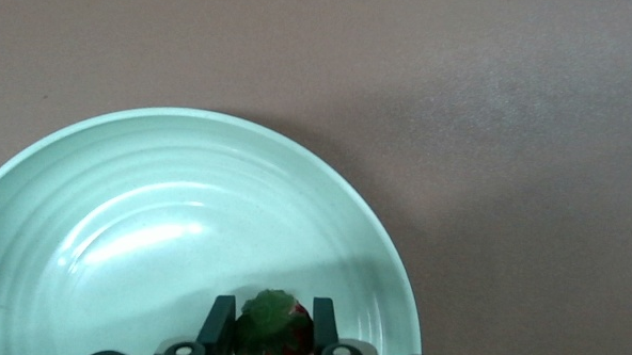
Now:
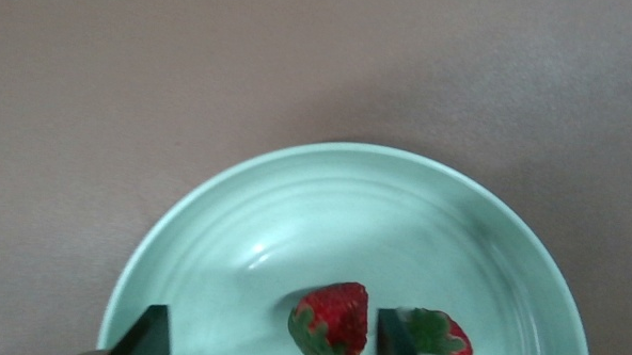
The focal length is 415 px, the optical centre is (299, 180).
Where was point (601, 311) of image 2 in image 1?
[458, 309]
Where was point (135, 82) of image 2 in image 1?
[3, 28]
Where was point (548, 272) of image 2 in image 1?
[391, 262]
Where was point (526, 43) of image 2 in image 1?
[412, 30]
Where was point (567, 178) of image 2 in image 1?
[439, 172]
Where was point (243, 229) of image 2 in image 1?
[98, 191]
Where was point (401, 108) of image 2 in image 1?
[278, 83]
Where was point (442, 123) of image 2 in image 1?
[318, 103]
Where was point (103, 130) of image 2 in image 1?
out of view
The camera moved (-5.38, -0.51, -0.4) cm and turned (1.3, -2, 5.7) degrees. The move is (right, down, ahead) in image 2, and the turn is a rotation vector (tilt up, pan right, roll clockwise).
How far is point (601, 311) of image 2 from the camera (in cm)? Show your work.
In image 1: (458, 309)
Lens distortion: small
With the camera's turn undone = (458, 309) rotated by (-1.3, 2, -5.7) degrees = (489, 304)
Disparity in x = 489 − 601 = -112 px
Pixels from centre = 489 − 299 = 190 px
Depth = (focal length × move right − pixels from centre × move ahead) ÷ disparity = (415 × (-5.38) − 190 × (-0.4)) ÷ (-112) = (-2232.7 − (-76)) ÷ (-112) = -2156.7 ÷ (-112) = 19.3 cm
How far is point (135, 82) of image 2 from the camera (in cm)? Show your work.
In image 1: (3, 28)
Lens distortion: small
With the camera's turn undone = (3, 28) rotated by (-1.3, 2, -5.7) degrees = (14, 70)
Disparity in x = 14 − 135 = -121 px
Pixels from centre = 14 − 299 = -285 px
Depth = (focal length × move right − pixels from centre × move ahead) ÷ disparity = (415 × (-5.38) − (-285) × (-0.4)) ÷ (-121) = (-2232.7 − 114) ÷ (-121) = -2346.7 ÷ (-121) = 19.4 cm
